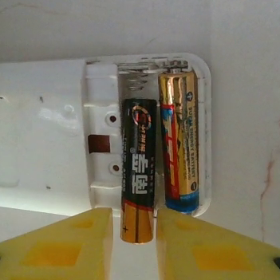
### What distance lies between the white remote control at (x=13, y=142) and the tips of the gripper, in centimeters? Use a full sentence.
The distance from the fingertips to the white remote control at (x=13, y=142) is 4.7 cm.

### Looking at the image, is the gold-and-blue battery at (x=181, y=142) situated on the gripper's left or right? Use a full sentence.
Relative to the end effector, the gold-and-blue battery at (x=181, y=142) falls on the right.

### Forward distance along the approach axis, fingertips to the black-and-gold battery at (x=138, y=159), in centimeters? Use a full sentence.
Along where the gripper points, the separation between its tips and the black-and-gold battery at (x=138, y=159) is 0.8 cm.

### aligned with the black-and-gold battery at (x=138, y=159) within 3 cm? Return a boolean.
true

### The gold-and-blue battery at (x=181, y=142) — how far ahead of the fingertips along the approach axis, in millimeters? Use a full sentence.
In the pointing direction, the distance still to close between the jaws and the gold-and-blue battery at (x=181, y=142) is 8 mm.

